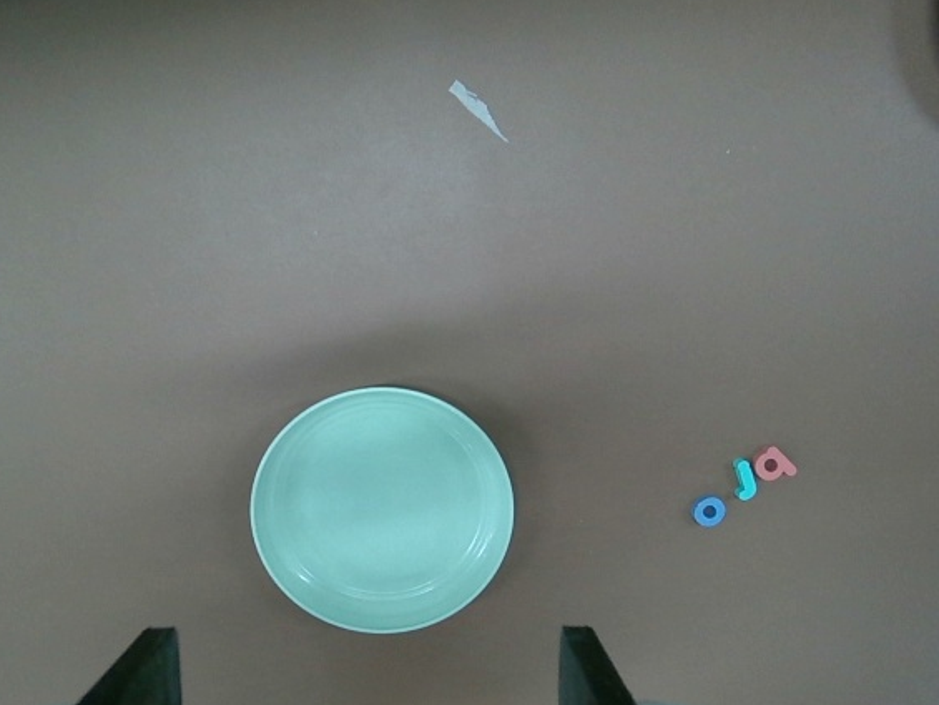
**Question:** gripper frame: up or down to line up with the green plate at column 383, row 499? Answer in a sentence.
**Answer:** To aim directly at the green plate at column 383, row 499, the end effector must shift, in its own frame, down.

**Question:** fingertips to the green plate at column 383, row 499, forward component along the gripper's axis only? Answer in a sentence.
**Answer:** The axial distance from the jaws to the green plate at column 383, row 499 is 34 centimetres.

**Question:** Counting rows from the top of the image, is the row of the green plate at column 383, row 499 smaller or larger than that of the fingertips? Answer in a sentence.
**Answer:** The row number is smaller for the green plate at column 383, row 499.

